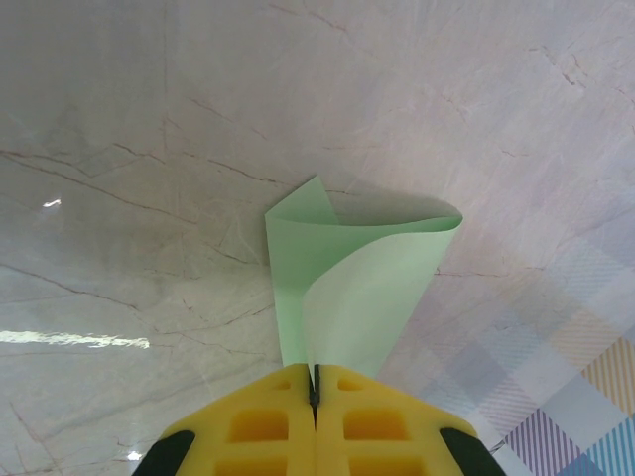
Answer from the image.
> I want to know how far the spot at (x=258, y=413) is from the spot at (x=452, y=100). I need it in centimeters.
8.9
> So how much further back is the spot at (x=501, y=164) than the spot at (x=15, y=442), then (centimeters)?
3.0
> Any idea how far the spot at (x=15, y=442) is from the spot at (x=501, y=164) (centimeters)?
16.7
> Tell me: the spot at (x=352, y=359) or the spot at (x=313, y=217), which is nearer the camera?
spot at (x=313, y=217)
